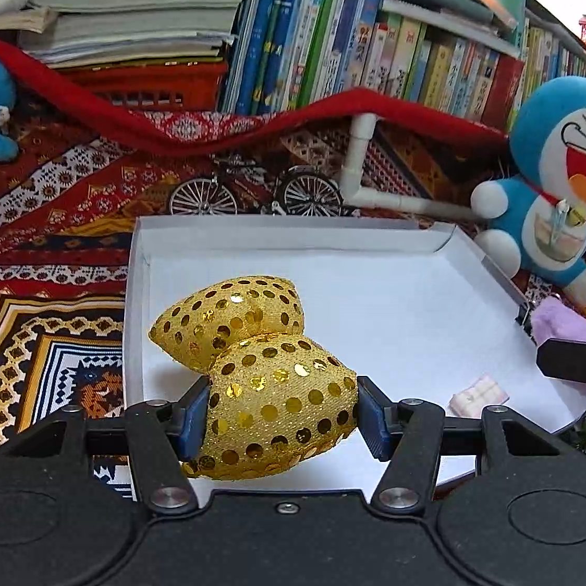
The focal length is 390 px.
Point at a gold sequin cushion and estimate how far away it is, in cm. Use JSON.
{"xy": [224, 313], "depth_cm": 16.8}
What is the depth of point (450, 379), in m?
0.25
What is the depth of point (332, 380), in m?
0.14
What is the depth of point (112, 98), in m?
0.30
